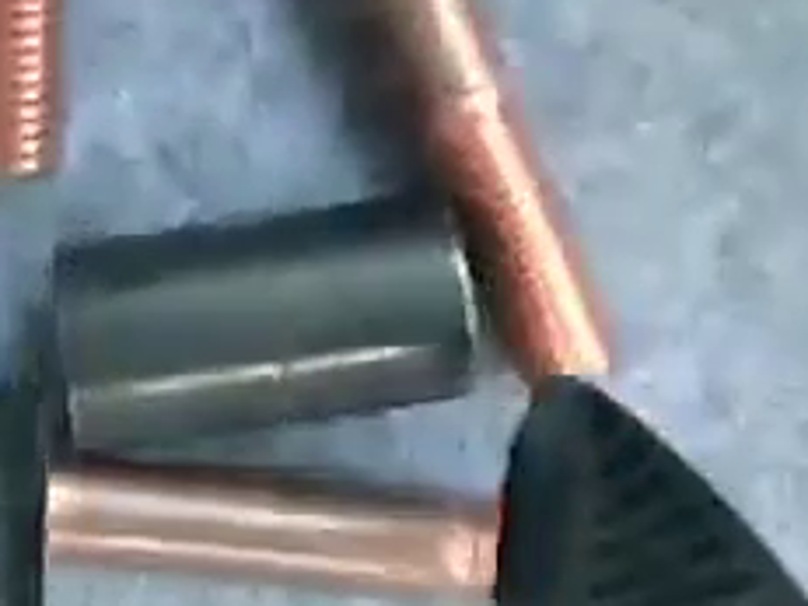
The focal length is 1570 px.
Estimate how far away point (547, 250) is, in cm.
13.5
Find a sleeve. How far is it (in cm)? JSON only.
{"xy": [260, 320], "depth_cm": 13.1}
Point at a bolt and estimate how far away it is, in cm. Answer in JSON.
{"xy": [271, 530], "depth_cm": 13.8}
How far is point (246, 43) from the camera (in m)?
0.140
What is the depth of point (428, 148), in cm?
13.6
